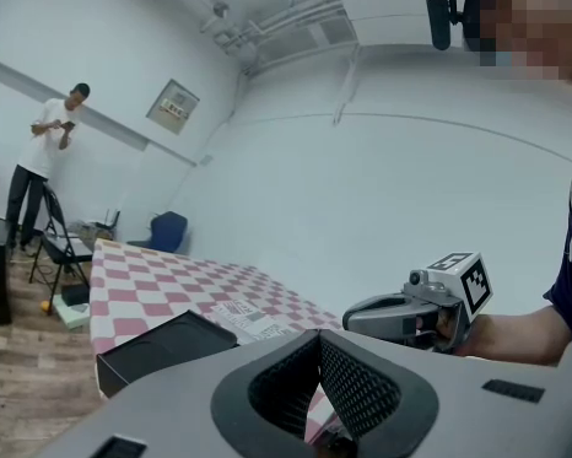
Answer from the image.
(1) nearer the camera? the box at (x=165, y=344) or the spot at pixel (x=362, y=171)
Solution: The box at (x=165, y=344).
(2) Next, the distance between the box at (x=165, y=344) and the spot at pixel (x=392, y=75). Give it in centimeters.
Solution: 207.1 centimeters.
(3) Seen from the camera, which is farther off, the spot at pixel (x=214, y=141) or the spot at pixel (x=447, y=181)?
Solution: The spot at pixel (x=214, y=141).
(4) Depth check: which is nearer the camera, the spot at pixel (x=172, y=312) or the spot at pixel (x=204, y=108)?
Solution: The spot at pixel (x=172, y=312).
(5) Has the spot at pixel (x=384, y=287) got more than 40 centimeters of space between it and the camera?
Solution: Yep.
(6) How far is the spot at pixel (x=392, y=75) from me, looking through this camera in centimeters?
Solution: 115.8 centimeters.
